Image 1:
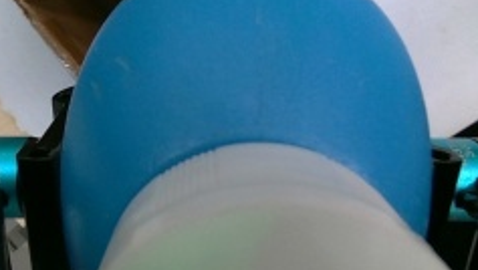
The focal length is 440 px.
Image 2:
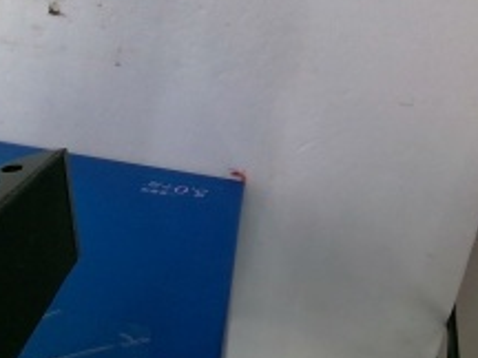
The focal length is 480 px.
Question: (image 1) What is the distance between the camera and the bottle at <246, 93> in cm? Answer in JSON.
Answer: {"result_cm": 8.1}

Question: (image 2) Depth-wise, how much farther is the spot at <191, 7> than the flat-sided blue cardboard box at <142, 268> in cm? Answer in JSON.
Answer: {"result_cm": 6.7}

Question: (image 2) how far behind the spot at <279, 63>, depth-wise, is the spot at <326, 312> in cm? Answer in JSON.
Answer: {"result_cm": 5.4}

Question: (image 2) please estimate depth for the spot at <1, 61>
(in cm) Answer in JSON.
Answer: {"result_cm": 26.5}

